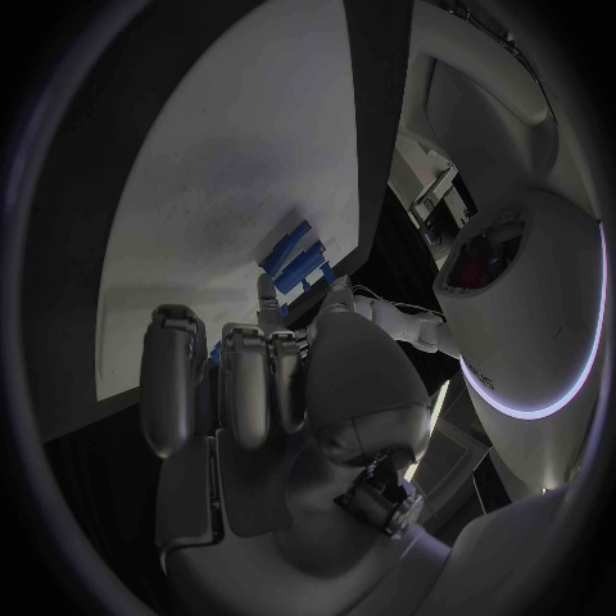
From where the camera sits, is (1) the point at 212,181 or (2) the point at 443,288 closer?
(1) the point at 212,181

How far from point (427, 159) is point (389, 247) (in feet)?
2.280

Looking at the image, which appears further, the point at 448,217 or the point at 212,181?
the point at 448,217

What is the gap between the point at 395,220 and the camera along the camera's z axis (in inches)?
48.36

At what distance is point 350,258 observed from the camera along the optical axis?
0.471 m

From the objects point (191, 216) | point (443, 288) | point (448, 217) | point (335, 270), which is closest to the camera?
point (191, 216)

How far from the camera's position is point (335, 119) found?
9.1 cm

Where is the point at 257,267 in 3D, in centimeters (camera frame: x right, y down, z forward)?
(-5.2, -3.6, 19.0)

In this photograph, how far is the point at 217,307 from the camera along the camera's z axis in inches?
7.64

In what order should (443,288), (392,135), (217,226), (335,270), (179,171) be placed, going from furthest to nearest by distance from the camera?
(335,270)
(443,288)
(392,135)
(217,226)
(179,171)

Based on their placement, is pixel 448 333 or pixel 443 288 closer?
pixel 443 288

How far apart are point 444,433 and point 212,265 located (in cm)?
337.9

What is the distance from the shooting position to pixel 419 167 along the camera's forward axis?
101.3 cm

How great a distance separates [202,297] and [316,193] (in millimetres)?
137

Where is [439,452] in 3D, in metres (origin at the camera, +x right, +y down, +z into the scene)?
(2.083, 1.779, 1.800)

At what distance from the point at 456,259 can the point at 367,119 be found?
0.903 ft

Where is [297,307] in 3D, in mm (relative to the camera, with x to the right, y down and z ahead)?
(-19, 0, 547)

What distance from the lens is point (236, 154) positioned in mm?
76

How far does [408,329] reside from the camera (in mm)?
608

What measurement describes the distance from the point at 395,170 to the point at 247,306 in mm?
1506

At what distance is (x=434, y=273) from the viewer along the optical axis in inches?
45.76

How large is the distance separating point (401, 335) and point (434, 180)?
115.8 centimetres

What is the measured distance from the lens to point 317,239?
0.188m
